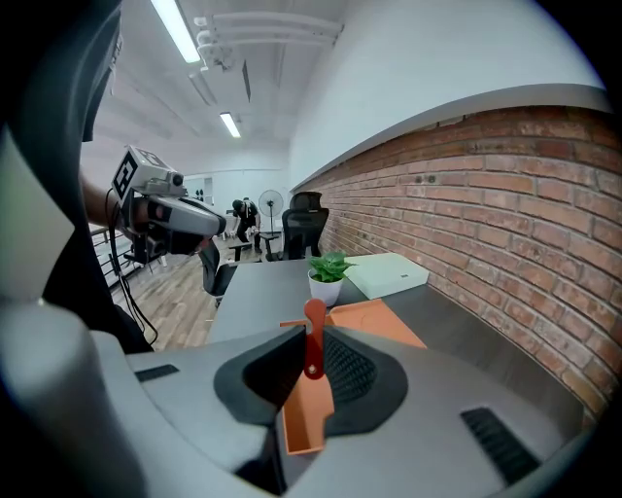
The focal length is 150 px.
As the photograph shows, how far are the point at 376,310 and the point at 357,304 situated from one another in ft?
0.17

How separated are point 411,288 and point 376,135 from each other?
2.491ft

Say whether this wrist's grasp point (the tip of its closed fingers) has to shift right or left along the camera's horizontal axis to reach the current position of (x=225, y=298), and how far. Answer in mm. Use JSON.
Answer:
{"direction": "left", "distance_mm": 297}

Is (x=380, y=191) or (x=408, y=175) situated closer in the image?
(x=408, y=175)

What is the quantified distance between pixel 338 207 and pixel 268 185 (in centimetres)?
372.5

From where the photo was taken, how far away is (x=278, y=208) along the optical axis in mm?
4549

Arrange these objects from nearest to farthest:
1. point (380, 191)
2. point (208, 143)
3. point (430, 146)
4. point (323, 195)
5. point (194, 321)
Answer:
point (430, 146)
point (380, 191)
point (194, 321)
point (323, 195)
point (208, 143)

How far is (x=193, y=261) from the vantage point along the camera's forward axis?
2.74 m

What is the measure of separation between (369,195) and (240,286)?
3.109ft

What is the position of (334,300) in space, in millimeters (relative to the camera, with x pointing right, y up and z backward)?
(72, -149, -442)

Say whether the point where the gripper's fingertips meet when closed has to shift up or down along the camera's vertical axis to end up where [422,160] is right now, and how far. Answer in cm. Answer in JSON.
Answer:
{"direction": "up", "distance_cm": 47.1}

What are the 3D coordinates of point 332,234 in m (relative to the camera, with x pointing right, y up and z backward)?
(0.236, 0.196, -1.627)

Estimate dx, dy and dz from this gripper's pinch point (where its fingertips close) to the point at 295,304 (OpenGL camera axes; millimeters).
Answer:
(-44, -116, -347)

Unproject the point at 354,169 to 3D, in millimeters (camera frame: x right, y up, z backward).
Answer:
(345, 674, -1078)

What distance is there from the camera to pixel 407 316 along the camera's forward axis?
15.25 inches

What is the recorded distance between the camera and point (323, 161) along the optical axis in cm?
135.9

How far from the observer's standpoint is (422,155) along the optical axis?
49.9 centimetres

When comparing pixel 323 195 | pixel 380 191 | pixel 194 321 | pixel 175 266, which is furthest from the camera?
pixel 175 266

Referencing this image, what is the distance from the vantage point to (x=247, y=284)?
1.838 ft

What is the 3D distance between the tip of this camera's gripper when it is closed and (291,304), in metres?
0.37

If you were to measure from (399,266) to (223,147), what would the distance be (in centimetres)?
542.3

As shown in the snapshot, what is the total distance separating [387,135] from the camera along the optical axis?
0.58m

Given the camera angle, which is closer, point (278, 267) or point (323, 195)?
point (278, 267)

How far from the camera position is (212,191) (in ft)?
12.98

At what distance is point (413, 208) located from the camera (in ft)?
1.98

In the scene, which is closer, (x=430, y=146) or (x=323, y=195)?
(x=430, y=146)

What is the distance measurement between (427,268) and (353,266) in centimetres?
34.7
